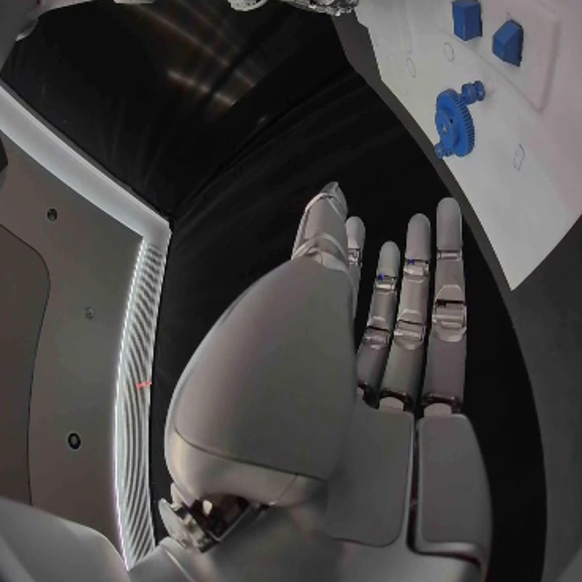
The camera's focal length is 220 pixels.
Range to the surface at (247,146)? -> 1.16 meters
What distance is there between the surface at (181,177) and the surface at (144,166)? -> 0.30 meters
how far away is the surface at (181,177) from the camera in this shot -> 1.33 meters
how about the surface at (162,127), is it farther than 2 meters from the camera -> no
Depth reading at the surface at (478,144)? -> 0.13 meters
